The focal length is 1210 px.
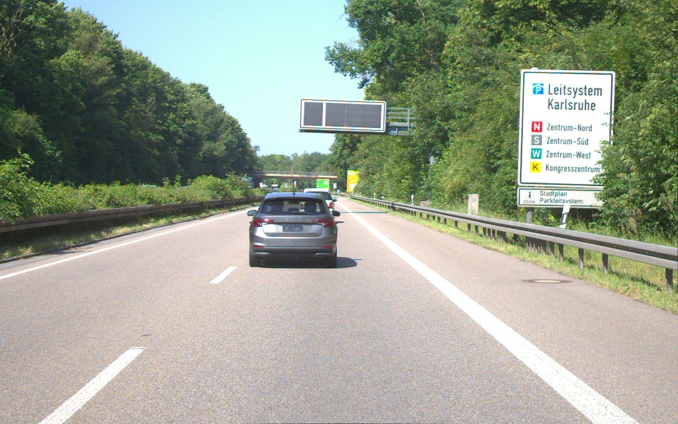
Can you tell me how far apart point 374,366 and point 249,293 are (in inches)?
278

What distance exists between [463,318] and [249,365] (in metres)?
4.43

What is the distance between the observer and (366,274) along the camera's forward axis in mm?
21145

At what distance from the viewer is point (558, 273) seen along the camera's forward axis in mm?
21716

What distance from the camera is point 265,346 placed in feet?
37.8

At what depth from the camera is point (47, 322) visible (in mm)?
13368

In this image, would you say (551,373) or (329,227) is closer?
(551,373)

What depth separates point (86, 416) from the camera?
8059 millimetres

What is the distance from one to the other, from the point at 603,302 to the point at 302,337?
558 centimetres

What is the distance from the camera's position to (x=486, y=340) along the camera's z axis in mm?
12256

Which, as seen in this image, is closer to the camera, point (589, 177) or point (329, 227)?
point (329, 227)

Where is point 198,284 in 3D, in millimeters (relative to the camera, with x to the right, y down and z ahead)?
(-2107, 1166, 18434)

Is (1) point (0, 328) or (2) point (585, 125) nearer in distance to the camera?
(1) point (0, 328)

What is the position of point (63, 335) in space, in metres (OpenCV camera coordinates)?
(-2.76, 1.28, 12.20)

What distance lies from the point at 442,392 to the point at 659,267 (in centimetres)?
1248

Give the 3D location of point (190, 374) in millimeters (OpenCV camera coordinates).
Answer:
(-1192, 1353, 9870)

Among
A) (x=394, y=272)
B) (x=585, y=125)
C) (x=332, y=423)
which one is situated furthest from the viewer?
(x=585, y=125)

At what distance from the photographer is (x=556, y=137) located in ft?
103

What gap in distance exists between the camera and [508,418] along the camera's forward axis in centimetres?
807

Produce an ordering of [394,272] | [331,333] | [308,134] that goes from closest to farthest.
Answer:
1. [331,333]
2. [394,272]
3. [308,134]

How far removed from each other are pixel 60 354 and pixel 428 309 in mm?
5644

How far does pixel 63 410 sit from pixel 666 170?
17208 mm

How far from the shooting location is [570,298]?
55.4 feet
